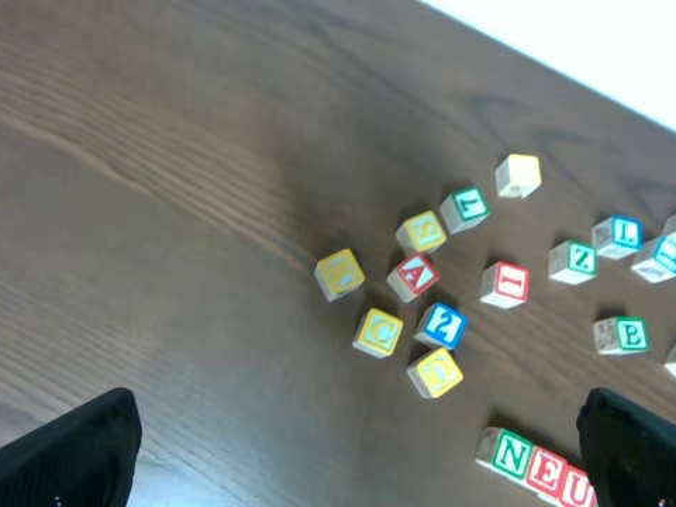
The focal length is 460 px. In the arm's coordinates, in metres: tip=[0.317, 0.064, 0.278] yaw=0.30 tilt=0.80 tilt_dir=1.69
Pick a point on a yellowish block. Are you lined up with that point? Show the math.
Yellowish block: at (518, 178)
Going straight down, the gripper lands at: (282, 411)
Error right in the picture ≈ 0.207 m
Error up in the picture ≈ 0.213 m
Picture right, in the arm's axes = (cos(yaw), sin(yaw)) = (cos(0.30), sin(0.30)) = (0.955, 0.296)
Picture up, in the arm's axes = (-sin(yaw), cos(yaw)) = (-0.296, 0.955)
Move = error right * picture right + error up * picture up = 0.207 * (0.955, 0.296) + 0.213 * (-0.296, 0.955) = (0.135, 0.265) m
Goal = tip + move = (0.317, 0.064) + (0.135, 0.265) = (0.452, 0.329) m
Distance to move = sqrt(0.135^2 + 0.265^2) = 0.297 m
Lined up (within 0.02 m)? 0.297 >= 0.02, so no
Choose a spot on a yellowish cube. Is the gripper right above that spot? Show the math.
Yellowish cube: at (338, 269)
Going straight down, the gripper lands at: (282, 411)
Error right in the picture ≈ 0.037 m
Error up in the picture ≈ 0.111 m
Picture right, in the arm's axes = (cos(yaw), sin(yaw)) = (cos(0.30), sin(0.30)) = (0.955, 0.296)
Picture up, in the arm's axes = (-sin(yaw), cos(yaw)) = (-0.296, 0.955)
Move = error right * picture right + error up * picture up = 0.037 * (0.955, 0.296) + 0.111 * (-0.296, 0.955) = (0.002, 0.117) m
Goal = tip + move = (0.317, 0.064) + (0.002, 0.117) = (0.319, 0.181) m
Distance to move = sqrt(0.002^2 + 0.117^2) = 0.117 m
Lined up (within 0.02 m)? 0.117 >= 0.02, so no
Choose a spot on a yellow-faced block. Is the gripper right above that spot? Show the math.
Yellow-faced block: at (418, 234)
Going straight down, the gripper lands at: (282, 411)
Error right in the picture ≈ 0.106 m
Error up in the picture ≈ 0.147 m
Picture right, in the arm's axes = (cos(yaw), sin(yaw)) = (cos(0.30), sin(0.30)) = (0.955, 0.296)
Picture up, in the arm's axes = (-sin(yaw), cos(yaw)) = (-0.296, 0.955)
Move = error right * picture right + error up * picture up = 0.106 * (0.955, 0.296) + 0.147 * (-0.296, 0.955) = (0.058, 0.172) m
Goal = tip + move = (0.317, 0.064) + (0.058, 0.172) = (0.375, 0.236) m
Distance to move = sqrt(0.058^2 + 0.172^2) = 0.182 m
Lined up (within 0.02 m)? 0.182 >= 0.02, so no
